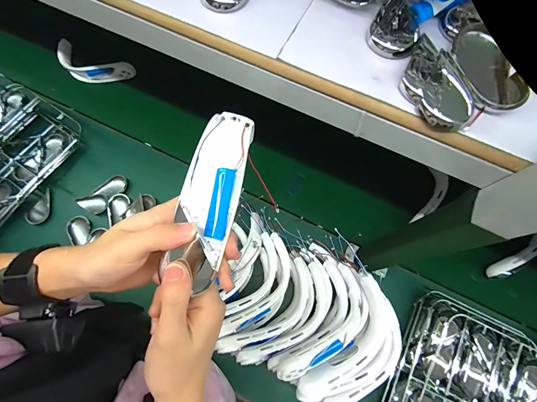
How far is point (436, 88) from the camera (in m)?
0.269
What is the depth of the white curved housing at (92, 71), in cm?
80.6
